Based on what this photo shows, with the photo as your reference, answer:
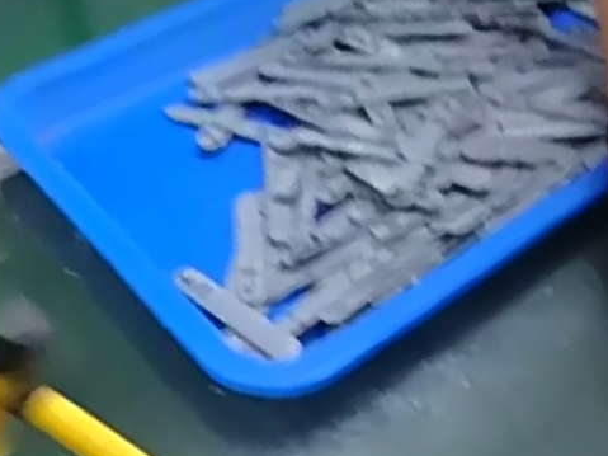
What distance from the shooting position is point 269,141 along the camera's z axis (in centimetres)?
59.5

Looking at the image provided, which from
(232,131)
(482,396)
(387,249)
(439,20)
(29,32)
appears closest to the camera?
(482,396)

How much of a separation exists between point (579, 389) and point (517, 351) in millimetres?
38

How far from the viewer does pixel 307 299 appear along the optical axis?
0.488m

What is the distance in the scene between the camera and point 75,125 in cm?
62.4

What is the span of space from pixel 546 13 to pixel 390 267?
296 millimetres

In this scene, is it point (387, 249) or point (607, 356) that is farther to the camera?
point (387, 249)

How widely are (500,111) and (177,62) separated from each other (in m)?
0.235

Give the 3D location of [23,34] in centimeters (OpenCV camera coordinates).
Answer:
(-40.9, -28.2, 140.0)

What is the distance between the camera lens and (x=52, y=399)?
31.4 cm

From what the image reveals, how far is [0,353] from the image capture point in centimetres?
30.1

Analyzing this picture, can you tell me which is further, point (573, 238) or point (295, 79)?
point (295, 79)

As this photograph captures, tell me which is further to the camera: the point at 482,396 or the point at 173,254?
the point at 173,254

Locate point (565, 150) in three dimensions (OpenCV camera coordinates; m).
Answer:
(0.154, -0.046, 0.555)

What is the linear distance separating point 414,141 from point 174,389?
0.205 meters

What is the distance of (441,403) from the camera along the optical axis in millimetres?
453

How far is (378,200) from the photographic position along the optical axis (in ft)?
1.738

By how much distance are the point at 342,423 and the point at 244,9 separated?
374 millimetres

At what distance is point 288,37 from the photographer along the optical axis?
26.84 inches

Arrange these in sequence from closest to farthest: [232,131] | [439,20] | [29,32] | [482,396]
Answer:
1. [482,396]
2. [232,131]
3. [439,20]
4. [29,32]

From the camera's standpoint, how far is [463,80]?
23.15 inches

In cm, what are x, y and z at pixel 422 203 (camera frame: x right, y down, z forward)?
(6.5, -1.3, 52.1)

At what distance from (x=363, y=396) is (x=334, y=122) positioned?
0.199 meters
